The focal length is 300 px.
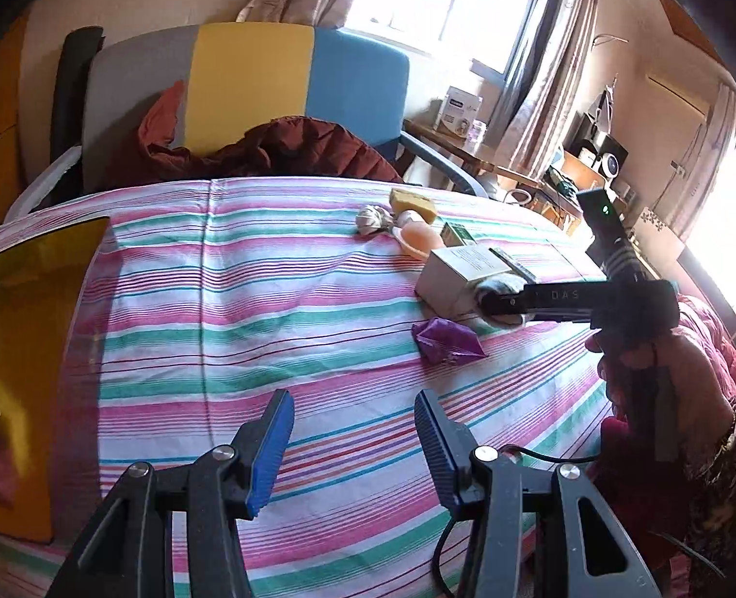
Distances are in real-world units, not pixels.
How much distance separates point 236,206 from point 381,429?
31.6 cm

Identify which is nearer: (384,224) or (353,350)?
(353,350)

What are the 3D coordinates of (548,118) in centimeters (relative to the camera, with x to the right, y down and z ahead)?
(104.9, -106.0, 125.7)

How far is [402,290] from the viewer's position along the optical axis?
306 millimetres

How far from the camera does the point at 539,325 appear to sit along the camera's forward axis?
337 mm

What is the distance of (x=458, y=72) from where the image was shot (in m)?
1.173

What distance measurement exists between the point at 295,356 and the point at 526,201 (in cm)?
125.2

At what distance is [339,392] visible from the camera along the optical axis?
199 millimetres

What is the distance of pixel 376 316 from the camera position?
0.267 m

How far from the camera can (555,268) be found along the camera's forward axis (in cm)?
50.7

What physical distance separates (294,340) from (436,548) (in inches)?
7.06

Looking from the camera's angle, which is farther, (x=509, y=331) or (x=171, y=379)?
(x=509, y=331)

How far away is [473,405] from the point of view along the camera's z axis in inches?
8.67

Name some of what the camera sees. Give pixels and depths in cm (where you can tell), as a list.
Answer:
- chair (244, 79): 66.7 cm
- gold tin (26, 307)

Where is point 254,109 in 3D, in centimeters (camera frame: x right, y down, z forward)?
(-34.0, -59.4, 73.8)

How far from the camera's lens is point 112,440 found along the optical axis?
12.0 centimetres

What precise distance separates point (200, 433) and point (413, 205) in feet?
1.211

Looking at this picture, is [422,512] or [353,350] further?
[353,350]
